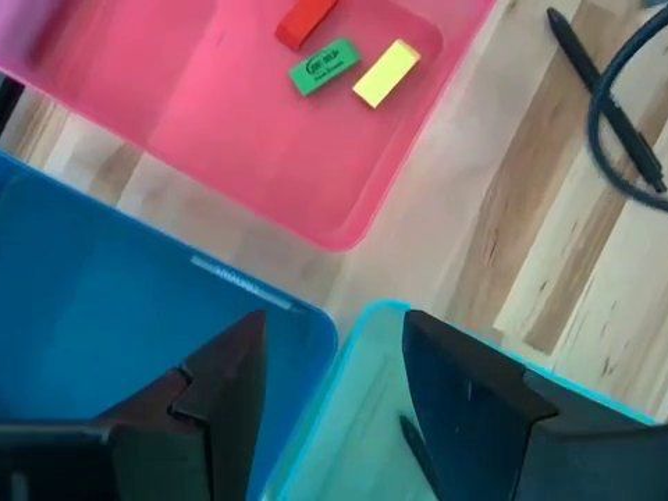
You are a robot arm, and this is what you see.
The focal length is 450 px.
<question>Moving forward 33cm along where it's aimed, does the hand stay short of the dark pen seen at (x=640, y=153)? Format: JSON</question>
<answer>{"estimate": false}</answer>
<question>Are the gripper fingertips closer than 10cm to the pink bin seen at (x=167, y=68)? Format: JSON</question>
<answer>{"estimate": false}</answer>
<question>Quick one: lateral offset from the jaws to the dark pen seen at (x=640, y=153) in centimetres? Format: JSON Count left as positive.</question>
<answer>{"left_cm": -21.6}</answer>
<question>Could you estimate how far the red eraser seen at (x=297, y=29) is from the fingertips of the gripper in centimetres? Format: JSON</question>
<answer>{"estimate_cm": 25.9}</answer>
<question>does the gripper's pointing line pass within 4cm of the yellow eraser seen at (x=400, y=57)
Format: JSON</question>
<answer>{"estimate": false}</answer>
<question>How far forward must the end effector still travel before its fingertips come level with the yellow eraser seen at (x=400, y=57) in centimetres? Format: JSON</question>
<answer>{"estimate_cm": 23.3}</answer>
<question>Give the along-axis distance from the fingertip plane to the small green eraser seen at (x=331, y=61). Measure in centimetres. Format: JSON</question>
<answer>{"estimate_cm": 23.3}</answer>
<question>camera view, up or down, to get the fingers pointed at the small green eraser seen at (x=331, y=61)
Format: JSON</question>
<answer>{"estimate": "up"}</answer>
